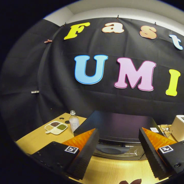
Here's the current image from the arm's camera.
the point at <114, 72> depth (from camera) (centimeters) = 67.6
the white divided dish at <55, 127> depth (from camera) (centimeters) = 53.4
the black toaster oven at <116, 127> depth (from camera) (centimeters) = 26.6
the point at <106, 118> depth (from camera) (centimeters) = 34.3
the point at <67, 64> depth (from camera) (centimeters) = 80.2
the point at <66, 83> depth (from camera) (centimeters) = 81.9
